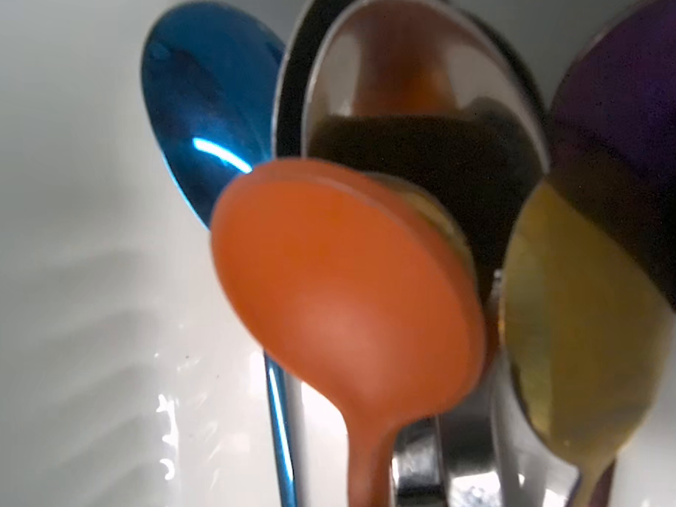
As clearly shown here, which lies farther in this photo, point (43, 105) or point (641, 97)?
point (43, 105)

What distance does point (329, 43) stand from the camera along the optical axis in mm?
83

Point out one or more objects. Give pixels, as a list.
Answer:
- orange spoon [346,282]

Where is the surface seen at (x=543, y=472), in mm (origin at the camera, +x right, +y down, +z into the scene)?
(47, 47, 112)

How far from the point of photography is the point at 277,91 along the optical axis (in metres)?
0.091

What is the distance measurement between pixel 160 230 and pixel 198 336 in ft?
0.093

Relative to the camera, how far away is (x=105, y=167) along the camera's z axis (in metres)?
0.117

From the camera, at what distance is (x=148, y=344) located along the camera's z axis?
0.139 metres

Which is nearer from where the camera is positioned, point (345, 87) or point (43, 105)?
point (345, 87)

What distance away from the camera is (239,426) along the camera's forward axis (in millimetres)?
138

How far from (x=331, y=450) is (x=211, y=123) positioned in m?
0.082

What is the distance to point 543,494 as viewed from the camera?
11.3 cm

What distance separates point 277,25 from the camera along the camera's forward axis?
0.097m

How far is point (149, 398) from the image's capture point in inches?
5.74

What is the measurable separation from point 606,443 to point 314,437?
7.1 centimetres

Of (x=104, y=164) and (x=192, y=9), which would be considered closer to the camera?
(x=192, y=9)

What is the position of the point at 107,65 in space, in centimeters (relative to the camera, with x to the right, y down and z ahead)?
(-4.6, -3.5, 10.3)

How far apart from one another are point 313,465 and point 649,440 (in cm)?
8.0
